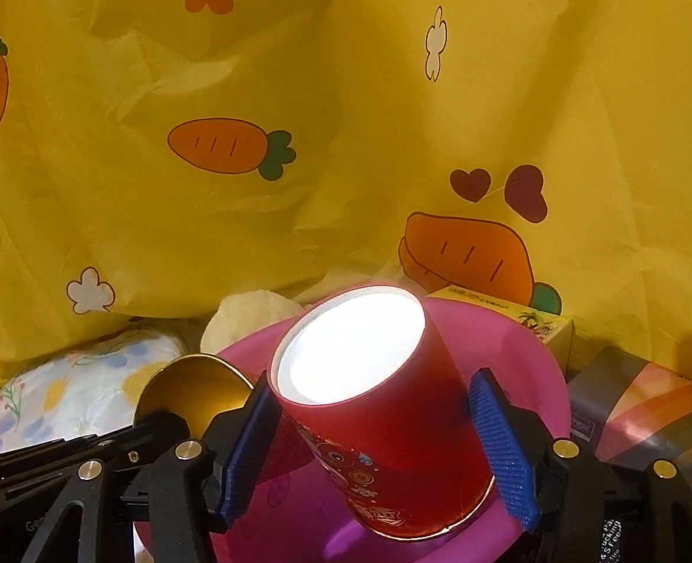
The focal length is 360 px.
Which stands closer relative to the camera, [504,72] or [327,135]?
[504,72]

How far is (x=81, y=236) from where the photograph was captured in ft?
1.159

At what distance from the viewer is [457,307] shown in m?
0.245

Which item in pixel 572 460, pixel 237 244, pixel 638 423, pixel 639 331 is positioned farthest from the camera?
pixel 237 244

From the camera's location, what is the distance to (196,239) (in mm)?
459

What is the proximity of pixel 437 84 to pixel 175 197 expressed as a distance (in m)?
0.354

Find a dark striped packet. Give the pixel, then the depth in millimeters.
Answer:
(666,410), 157 millimeters

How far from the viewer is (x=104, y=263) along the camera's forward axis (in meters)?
0.374

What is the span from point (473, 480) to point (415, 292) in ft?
1.060

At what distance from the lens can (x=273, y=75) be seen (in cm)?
40.5

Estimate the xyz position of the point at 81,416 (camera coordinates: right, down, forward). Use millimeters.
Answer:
(-294, 143, 302)

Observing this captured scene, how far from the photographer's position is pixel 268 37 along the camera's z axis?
0.381m

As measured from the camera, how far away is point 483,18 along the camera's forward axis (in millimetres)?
210

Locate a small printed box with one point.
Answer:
(507,308)

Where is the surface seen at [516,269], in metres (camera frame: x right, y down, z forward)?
(0.161, -0.012, 0.320)

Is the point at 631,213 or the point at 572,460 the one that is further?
the point at 631,213

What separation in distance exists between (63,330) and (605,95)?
62.0cm

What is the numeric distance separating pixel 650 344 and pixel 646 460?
0.322 ft

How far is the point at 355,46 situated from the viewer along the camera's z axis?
37.2cm
